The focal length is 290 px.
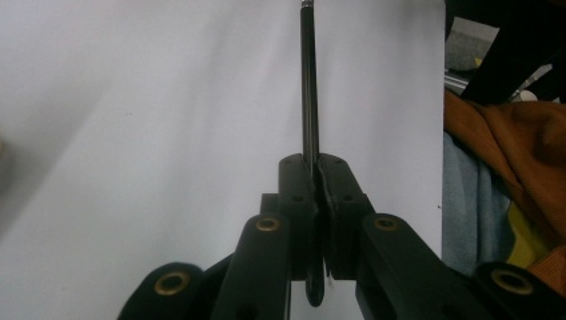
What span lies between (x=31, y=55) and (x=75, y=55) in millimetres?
27

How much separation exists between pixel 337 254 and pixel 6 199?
0.603 ft

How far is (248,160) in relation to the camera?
19.2 centimetres

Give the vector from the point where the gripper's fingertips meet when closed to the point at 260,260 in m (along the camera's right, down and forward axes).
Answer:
(-0.014, 0.013, -0.055)

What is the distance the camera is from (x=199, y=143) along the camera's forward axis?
0.191 metres

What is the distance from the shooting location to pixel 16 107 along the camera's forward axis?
182mm

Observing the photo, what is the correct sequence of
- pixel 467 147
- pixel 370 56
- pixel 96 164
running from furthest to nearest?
pixel 467 147 > pixel 370 56 > pixel 96 164

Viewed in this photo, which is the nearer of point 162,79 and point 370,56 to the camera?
point 162,79

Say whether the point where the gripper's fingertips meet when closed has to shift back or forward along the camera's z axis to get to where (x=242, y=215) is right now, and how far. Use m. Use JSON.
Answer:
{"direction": "forward", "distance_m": 0.061}

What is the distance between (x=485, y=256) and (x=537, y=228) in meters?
0.047

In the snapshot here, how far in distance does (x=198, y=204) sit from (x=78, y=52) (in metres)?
0.148

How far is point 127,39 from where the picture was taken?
0.221m

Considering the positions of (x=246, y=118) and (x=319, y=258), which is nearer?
(x=319, y=258)

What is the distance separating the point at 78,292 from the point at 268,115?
151 millimetres

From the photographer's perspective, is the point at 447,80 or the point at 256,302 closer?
the point at 256,302

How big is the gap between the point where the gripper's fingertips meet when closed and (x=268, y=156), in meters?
0.085

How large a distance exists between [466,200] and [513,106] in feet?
0.519

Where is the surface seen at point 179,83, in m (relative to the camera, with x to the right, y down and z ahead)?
(-0.076, -0.056, 0.211)

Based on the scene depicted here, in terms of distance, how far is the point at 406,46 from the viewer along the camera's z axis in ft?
0.896

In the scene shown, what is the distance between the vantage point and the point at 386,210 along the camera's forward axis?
190 mm

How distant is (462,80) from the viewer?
1.238m

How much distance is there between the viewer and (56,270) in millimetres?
146

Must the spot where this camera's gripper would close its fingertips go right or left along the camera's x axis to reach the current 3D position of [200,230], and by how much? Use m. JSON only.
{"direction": "left", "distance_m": 0.057}

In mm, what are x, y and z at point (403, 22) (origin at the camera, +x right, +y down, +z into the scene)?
(121, -139, 290)

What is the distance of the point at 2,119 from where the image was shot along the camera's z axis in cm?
17.6

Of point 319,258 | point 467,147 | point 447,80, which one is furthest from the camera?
point 447,80

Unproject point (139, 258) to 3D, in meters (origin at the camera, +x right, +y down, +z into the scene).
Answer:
(-0.077, 0.053, 0.154)
